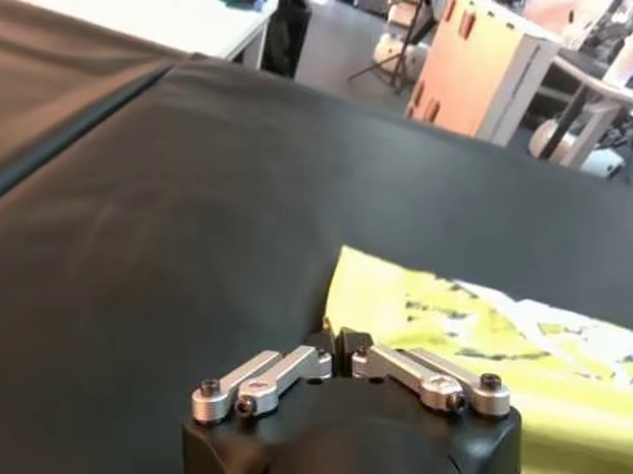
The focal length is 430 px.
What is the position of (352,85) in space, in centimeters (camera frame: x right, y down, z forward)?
(28.0, -116.6, 326.2)

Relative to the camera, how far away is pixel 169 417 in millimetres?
208

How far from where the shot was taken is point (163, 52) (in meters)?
0.573

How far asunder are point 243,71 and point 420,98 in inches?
53.61

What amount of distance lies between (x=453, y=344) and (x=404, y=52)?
3560 mm

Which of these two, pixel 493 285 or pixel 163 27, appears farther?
pixel 163 27

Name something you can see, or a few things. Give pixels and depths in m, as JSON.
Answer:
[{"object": "shirt", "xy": [526, 361], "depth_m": 0.274}]

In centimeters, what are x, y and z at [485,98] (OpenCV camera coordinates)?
(49.5, -40.5, 123.1)

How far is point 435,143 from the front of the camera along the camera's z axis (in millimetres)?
564

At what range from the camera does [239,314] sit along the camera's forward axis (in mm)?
268

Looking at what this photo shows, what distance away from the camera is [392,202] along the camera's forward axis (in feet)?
1.380

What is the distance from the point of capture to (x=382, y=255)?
353 mm

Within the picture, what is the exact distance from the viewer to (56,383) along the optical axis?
206 millimetres

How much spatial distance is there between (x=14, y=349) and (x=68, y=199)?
0.129 metres

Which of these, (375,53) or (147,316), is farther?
(375,53)

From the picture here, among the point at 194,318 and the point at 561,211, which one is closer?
the point at 194,318

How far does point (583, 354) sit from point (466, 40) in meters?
1.396

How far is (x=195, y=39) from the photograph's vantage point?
654mm
